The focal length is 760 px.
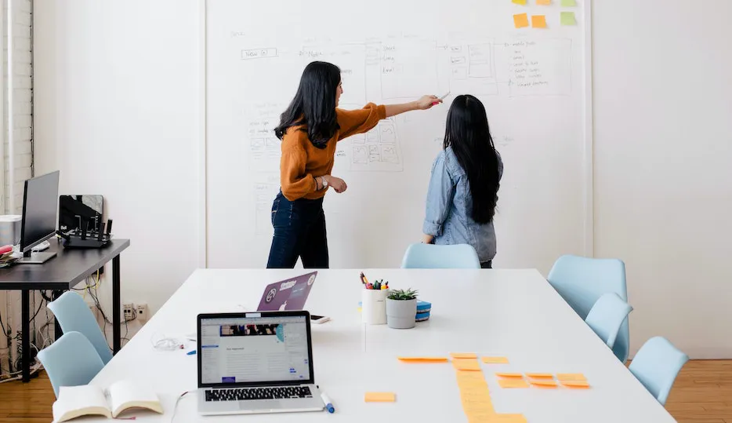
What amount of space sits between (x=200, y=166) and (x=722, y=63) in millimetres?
3075

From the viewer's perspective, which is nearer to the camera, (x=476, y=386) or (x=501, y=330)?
(x=476, y=386)

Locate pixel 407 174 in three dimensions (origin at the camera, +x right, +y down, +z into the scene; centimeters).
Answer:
(24, -21, 445)

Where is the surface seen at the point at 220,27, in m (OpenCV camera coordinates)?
(-0.84, -1.06, 4.42)

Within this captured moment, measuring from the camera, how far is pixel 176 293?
2.95m

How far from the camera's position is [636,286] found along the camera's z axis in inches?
177

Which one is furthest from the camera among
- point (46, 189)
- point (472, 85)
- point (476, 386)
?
point (472, 85)

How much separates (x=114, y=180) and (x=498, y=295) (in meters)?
2.57

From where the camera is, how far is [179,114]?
176 inches

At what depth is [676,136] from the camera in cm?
442

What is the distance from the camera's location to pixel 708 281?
4.50 meters

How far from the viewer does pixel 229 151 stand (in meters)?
4.47

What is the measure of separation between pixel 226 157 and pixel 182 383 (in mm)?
2562

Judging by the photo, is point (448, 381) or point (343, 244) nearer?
point (448, 381)

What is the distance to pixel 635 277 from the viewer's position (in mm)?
4496

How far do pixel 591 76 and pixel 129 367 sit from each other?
3.20 metres

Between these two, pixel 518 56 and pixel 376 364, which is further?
pixel 518 56

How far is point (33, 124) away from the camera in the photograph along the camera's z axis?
448cm

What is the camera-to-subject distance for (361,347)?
2.35m

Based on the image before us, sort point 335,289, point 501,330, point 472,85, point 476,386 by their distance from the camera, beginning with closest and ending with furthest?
point 476,386
point 501,330
point 335,289
point 472,85

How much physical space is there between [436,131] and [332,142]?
0.82m

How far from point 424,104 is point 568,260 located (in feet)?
4.22

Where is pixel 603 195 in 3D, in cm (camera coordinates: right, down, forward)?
(139, -10, 445)
